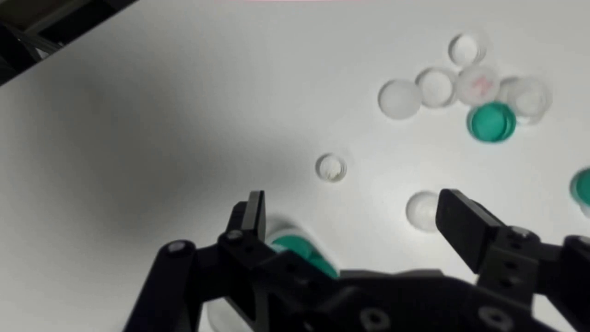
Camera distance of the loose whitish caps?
Roughly 323 millimeters
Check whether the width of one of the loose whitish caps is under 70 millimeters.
Yes
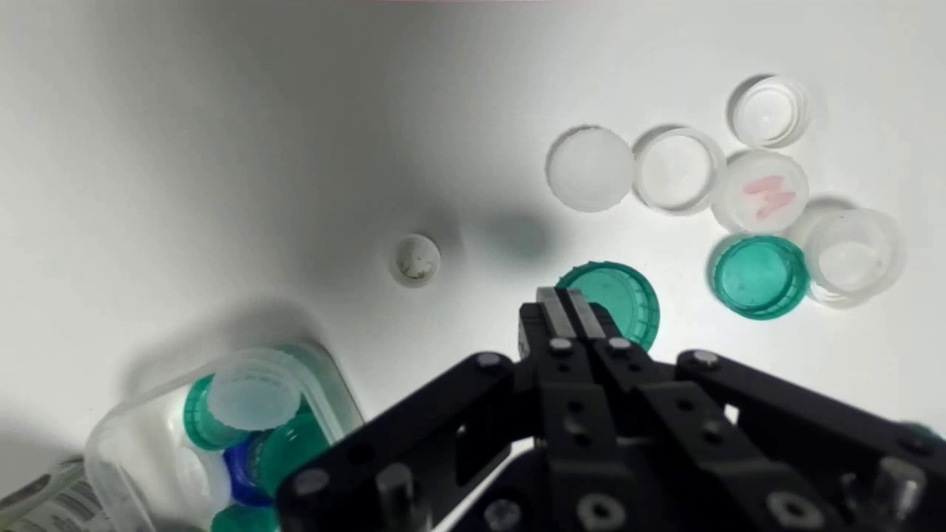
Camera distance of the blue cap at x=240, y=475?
Roughly 263 millimeters
